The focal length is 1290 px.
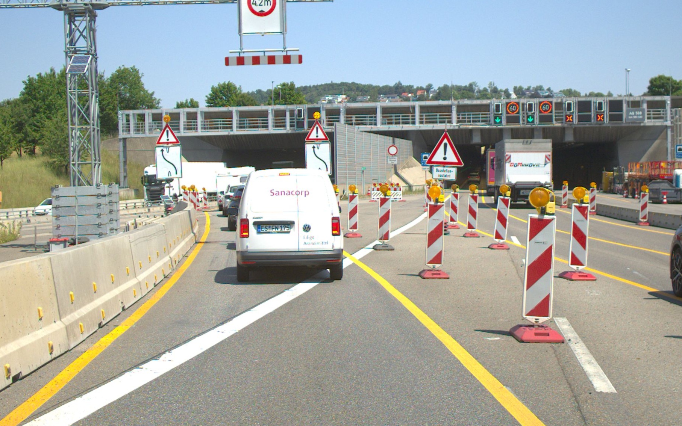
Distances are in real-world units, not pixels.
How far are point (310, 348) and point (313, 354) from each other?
1.54 ft

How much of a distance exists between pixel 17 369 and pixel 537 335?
5360mm

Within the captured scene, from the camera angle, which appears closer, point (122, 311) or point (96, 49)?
point (122, 311)

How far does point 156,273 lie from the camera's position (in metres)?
19.1

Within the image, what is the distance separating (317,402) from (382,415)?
28.5 inches

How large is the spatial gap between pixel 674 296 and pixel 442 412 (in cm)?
1050

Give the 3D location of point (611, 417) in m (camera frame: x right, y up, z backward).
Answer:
(1.84, -1.39, -8.76)

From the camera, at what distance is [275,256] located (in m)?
20.0

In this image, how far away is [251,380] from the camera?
10.3 m

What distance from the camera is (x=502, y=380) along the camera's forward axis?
10.4 m

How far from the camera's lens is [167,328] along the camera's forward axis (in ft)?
46.6

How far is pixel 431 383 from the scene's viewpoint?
33.4 ft

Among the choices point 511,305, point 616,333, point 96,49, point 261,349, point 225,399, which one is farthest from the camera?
point 96,49

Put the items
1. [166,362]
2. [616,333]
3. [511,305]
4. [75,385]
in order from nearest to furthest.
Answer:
[75,385] < [166,362] < [616,333] < [511,305]

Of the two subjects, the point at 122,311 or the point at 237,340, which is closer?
the point at 237,340

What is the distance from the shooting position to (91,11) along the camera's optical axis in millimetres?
32404

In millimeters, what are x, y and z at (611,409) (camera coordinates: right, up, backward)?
(1893, -1365, -9020)

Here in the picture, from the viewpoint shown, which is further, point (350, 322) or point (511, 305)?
point (511, 305)

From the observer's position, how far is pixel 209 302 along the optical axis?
1735cm

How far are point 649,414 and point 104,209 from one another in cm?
2431

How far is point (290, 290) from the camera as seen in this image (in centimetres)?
1913

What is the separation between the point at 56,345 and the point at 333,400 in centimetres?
298

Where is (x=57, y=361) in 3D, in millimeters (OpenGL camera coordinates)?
(-2460, -1282, -11174)
